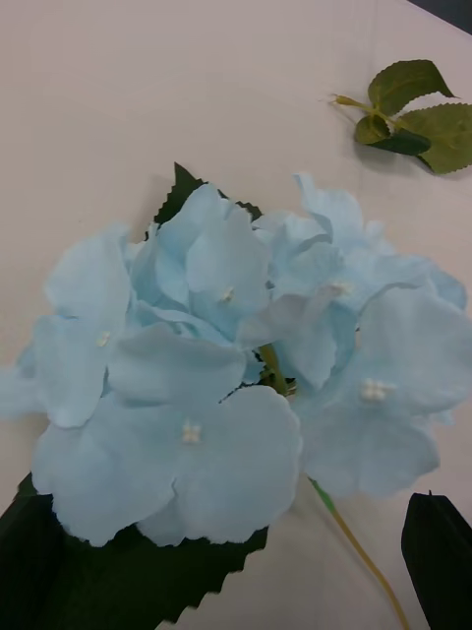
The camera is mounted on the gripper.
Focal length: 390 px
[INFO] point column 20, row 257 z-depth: 169 millimetres
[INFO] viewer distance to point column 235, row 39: 218 millimetres
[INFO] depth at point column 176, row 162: 197 millimetres
